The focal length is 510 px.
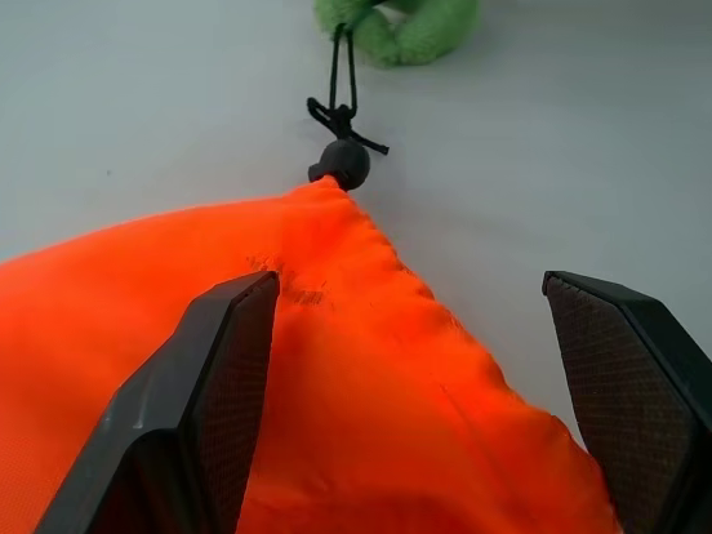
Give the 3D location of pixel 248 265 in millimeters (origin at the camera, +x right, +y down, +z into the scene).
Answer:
(-26, 0, 123)

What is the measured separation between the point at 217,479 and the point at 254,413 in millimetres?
16

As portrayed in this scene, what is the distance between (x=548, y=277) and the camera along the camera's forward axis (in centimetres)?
10.5

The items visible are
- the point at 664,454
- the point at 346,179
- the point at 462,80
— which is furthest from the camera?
the point at 462,80

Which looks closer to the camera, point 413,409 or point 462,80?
point 413,409

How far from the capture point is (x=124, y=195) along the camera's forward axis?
0.18 meters

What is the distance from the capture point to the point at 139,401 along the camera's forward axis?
63mm

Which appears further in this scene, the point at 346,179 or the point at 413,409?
the point at 346,179

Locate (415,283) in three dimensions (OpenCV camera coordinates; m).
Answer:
(0.014, 0.004, 0.118)

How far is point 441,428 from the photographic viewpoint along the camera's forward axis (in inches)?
3.61

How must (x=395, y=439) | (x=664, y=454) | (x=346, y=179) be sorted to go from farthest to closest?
(x=346, y=179)
(x=395, y=439)
(x=664, y=454)

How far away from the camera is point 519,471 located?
0.09 m

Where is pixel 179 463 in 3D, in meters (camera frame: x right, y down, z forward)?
(-0.021, 0.023, 0.060)

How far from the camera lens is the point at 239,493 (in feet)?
0.25

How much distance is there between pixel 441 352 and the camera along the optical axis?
0.10 meters

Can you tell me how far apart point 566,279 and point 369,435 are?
0.05 meters

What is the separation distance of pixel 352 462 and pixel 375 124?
14.4 cm

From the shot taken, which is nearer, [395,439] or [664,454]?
[664,454]

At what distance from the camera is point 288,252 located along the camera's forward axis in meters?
0.12

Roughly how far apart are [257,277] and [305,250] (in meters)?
0.03

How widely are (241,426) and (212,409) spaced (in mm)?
13

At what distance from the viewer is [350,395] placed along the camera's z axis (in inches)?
3.94

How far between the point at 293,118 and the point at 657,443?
176 millimetres
